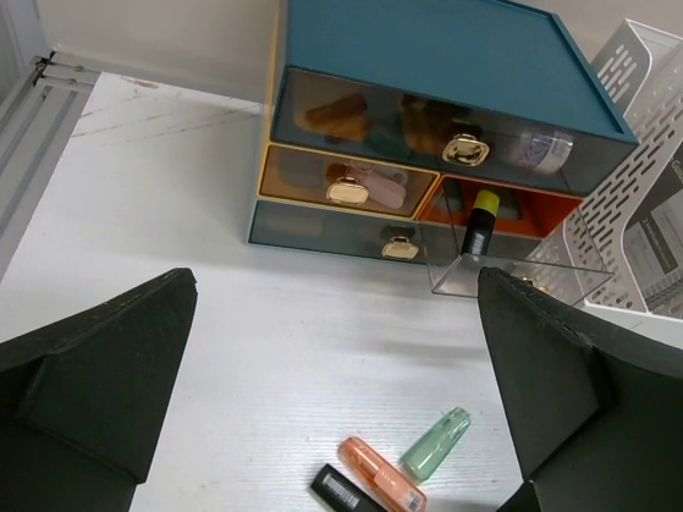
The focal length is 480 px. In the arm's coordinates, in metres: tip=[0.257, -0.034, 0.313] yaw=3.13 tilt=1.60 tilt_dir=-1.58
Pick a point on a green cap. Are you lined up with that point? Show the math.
Green cap: pixel (488, 201)
Going straight down, the gripper lands at: (234, 492)
Gap right in the picture ≈ 0.222 m
Gap up in the picture ≈ 0.275 m
Picture right, in the arm's axes = (cos(yaw), sin(yaw)) = (cos(3.13), sin(3.13)) = (-1.000, 0.012)
Picture up, in the arm's axes = (-sin(yaw), cos(yaw)) = (-0.012, -1.000)
Move = gap right × picture right + gap up × picture up = 0.222 × (-1.000, 0.012) + 0.275 × (-0.012, -1.000) = (-0.225, -0.272) m
Goal = tip + move = (0.257, -0.034) + (-0.225, -0.272) = (0.032, -0.306) m
Length of the move = √((-0.225)² + (-0.272)²) = 0.353 m
Lined up (within 0.02 m)? 0.353 ≥ 0.02, so no
